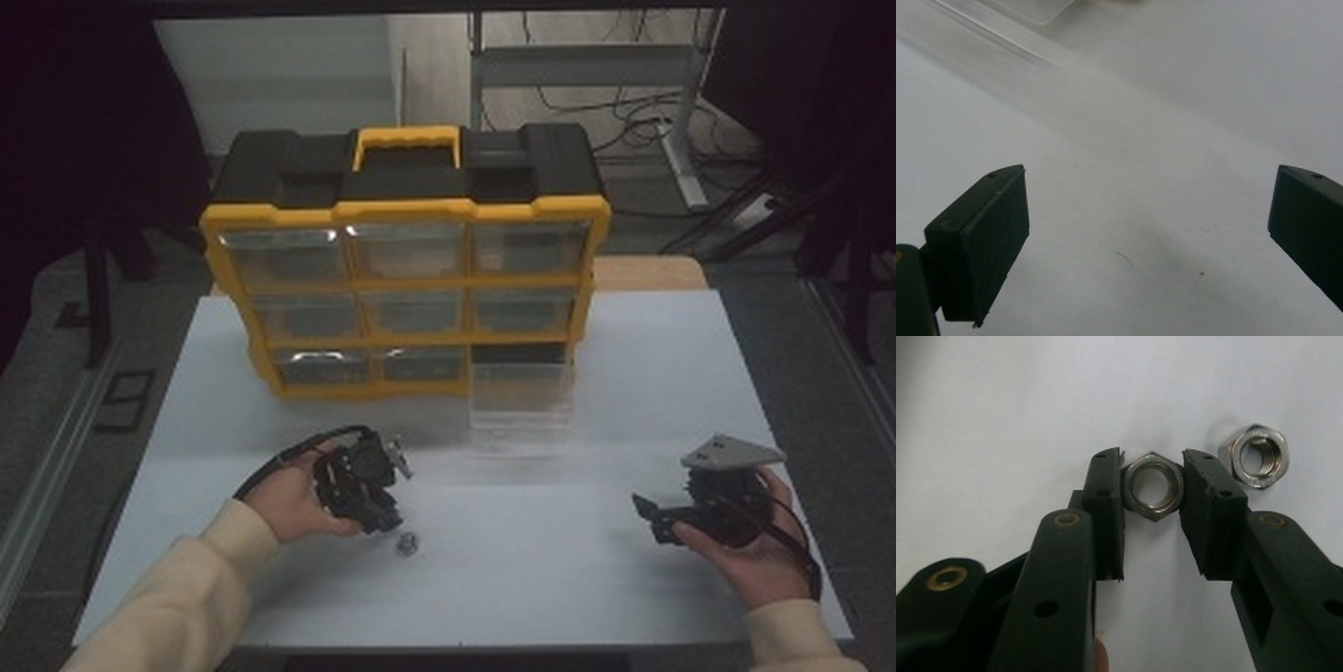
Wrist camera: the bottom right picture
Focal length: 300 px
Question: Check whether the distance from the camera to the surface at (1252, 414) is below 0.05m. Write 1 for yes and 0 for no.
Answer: 0

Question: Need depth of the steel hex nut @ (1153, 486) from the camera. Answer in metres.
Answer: 0.104m or so.

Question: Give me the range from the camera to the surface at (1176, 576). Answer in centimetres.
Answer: Roughly 11.9cm.

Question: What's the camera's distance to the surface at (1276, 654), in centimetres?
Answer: Around 6.2cm.

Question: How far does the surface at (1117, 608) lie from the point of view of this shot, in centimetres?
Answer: Roughly 11.9cm.

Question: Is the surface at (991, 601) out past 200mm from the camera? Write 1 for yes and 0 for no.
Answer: 0

